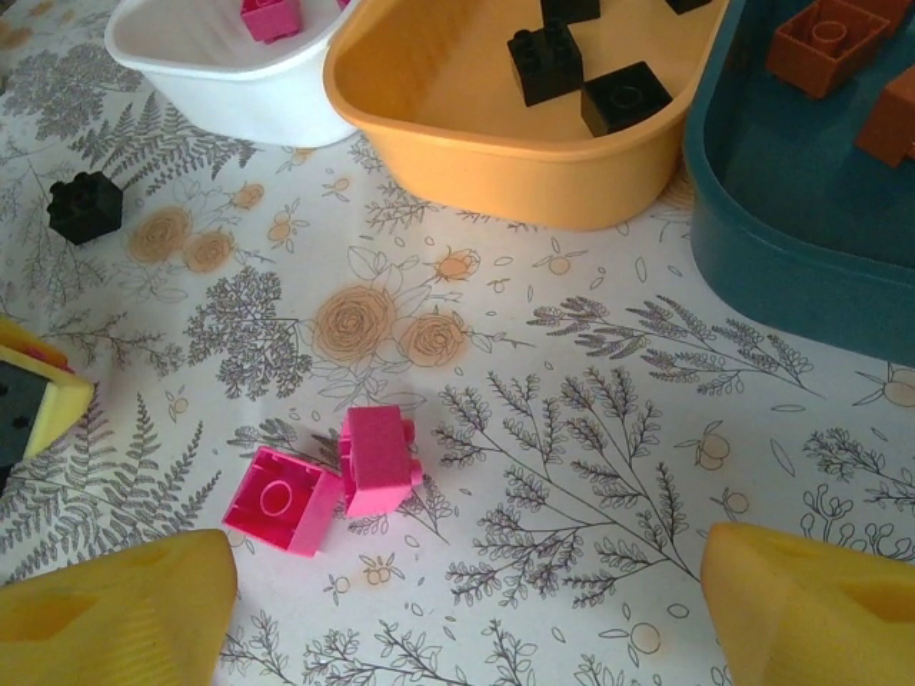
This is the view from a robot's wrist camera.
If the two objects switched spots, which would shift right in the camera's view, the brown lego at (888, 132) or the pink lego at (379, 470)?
the pink lego

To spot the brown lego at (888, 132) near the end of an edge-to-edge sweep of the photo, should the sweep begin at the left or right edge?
left

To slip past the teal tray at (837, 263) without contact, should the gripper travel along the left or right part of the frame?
left

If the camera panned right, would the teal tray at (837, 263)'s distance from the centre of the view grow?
no

